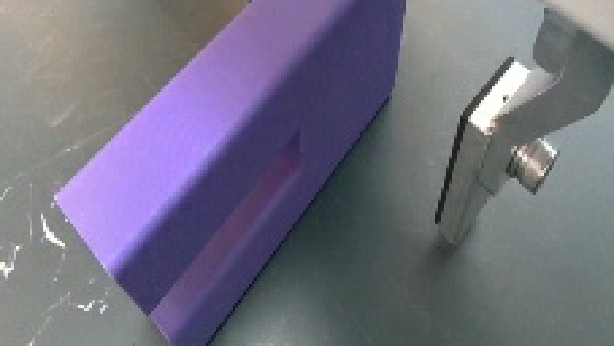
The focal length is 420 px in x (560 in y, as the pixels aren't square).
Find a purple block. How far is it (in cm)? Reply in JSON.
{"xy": [185, 206], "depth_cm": 8.5}
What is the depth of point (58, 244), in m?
0.135
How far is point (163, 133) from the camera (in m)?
0.088
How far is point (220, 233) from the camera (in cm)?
11.1
